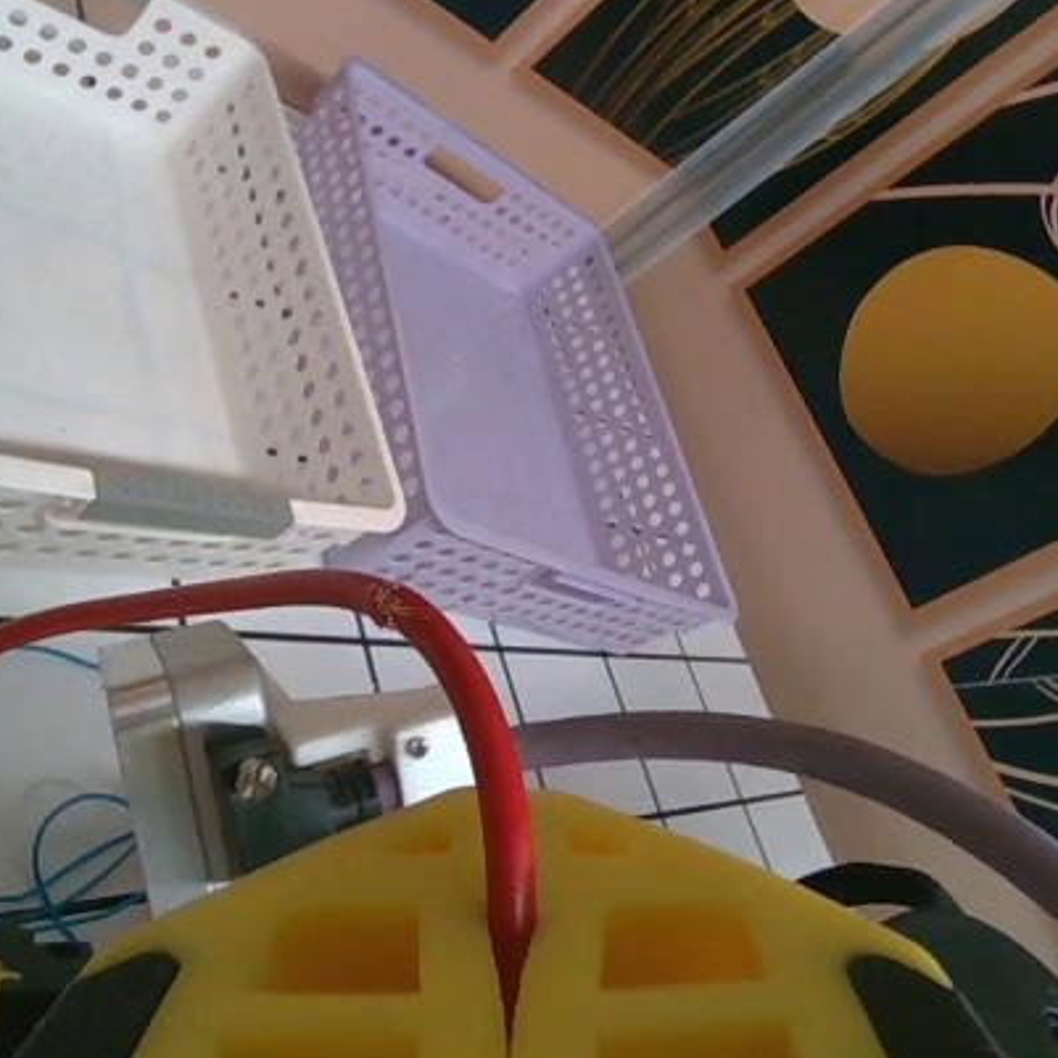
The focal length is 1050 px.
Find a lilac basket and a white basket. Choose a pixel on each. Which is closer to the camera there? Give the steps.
Lilac basket: pixel (555, 521), depth ≈ 67.6 cm
White basket: pixel (114, 375), depth ≈ 46.3 cm
Depths: 46.3 < 67.6
Closer: white basket
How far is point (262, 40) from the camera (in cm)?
67.9
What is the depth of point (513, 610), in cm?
55.8
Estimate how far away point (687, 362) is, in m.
0.94
